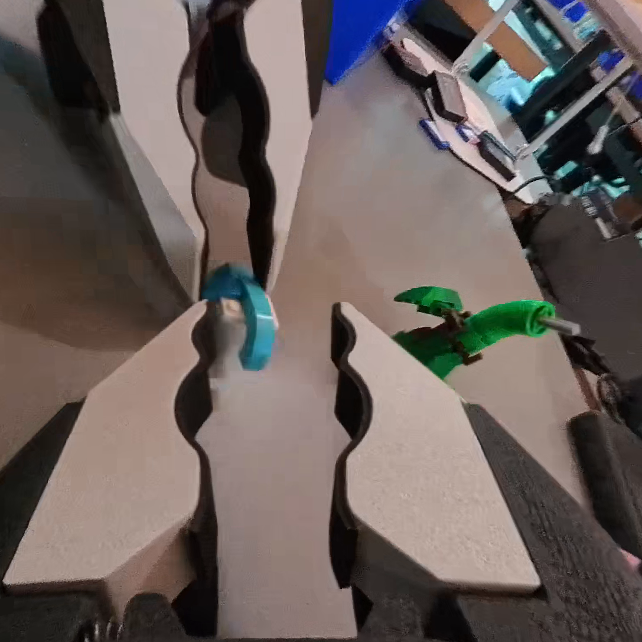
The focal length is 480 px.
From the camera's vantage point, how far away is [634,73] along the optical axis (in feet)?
7.178

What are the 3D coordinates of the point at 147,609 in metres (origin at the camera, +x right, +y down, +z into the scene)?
(-0.022, 0.036, 0.055)

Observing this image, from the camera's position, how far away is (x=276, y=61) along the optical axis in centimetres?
16.6

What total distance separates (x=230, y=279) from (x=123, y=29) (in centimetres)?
8.2

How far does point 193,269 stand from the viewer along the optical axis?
16.0 cm

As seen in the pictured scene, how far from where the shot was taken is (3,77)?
0.615 feet

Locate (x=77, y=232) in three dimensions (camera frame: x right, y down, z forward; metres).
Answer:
(-0.092, -0.032, 0.171)

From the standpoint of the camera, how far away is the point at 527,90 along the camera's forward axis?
133.71 inches

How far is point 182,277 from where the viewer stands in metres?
0.162

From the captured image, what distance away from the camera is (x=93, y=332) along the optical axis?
0.154 meters

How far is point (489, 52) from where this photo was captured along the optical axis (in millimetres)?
1196

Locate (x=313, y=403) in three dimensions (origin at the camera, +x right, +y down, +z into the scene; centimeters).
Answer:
(-0.5, 3.7, 20.3)

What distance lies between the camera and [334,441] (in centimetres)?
20.0
